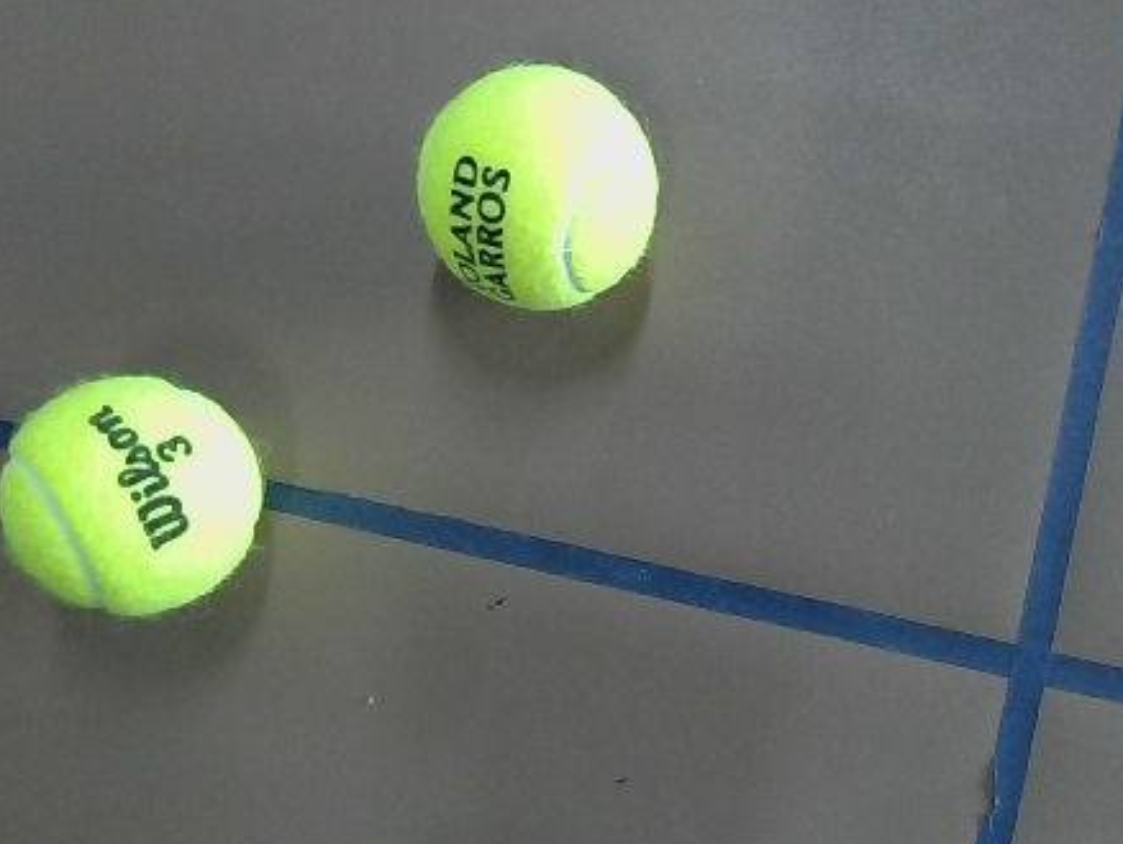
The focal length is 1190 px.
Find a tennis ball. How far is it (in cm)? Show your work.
Position in the image: (126, 498)
Opposite edges: (130, 378), (130, 614)
Apparent size = 614 - 378 = 236 px
Physical size: about 6.5 cm
Distance from the camera = focal length * physical size / apparent size = 1190 * 6.5 / 236 = 32.8 cm
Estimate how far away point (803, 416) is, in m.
0.360
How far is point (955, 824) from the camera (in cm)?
34.2
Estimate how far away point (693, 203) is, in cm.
37.1
